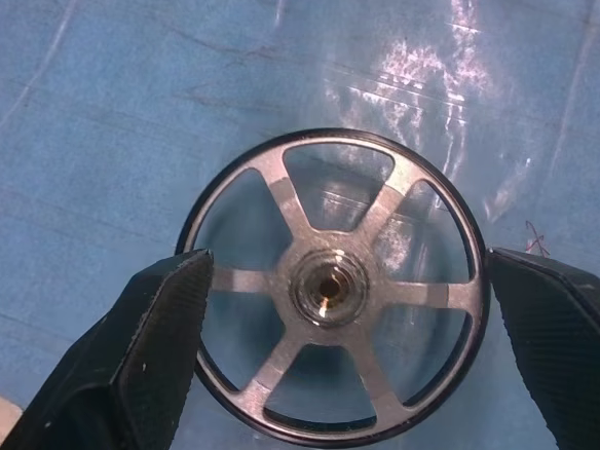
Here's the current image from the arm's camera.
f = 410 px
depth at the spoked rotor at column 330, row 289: 100 mm
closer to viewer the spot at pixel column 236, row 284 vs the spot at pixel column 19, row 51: the spot at pixel column 236, row 284
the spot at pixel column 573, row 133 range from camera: 132 mm
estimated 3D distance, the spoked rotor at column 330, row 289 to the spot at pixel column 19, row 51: 144 mm
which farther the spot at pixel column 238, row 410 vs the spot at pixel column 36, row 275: the spot at pixel column 36, row 275
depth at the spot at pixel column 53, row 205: 140 mm
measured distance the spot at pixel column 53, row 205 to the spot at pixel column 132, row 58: 59 mm
